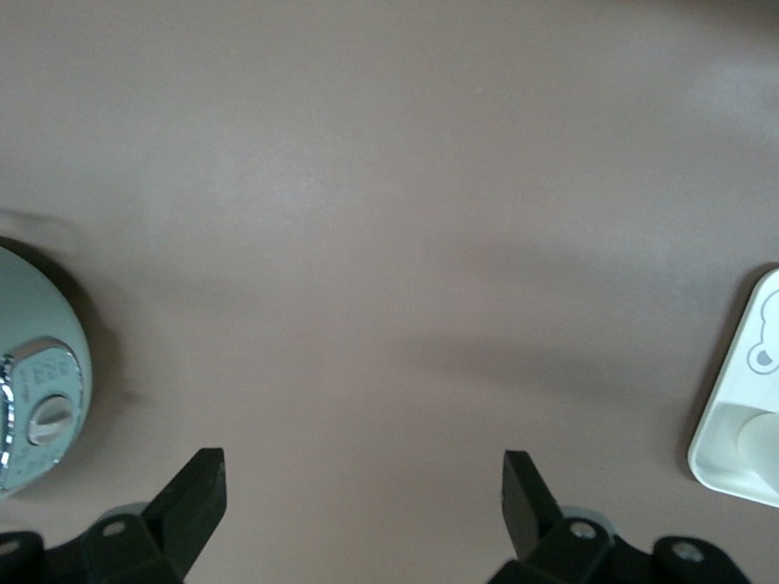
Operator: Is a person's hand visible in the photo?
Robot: No, none is visible.
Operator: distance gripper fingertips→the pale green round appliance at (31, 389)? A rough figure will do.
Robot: about 329 mm
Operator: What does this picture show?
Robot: Two black gripper fingers reach in over a plain greyish surface, with part of a pale green rounded object with a knob at the left edge and part of a white object with a cartoon outline at the right.
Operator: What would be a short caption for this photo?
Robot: Robot gripper over a nearly bare surface
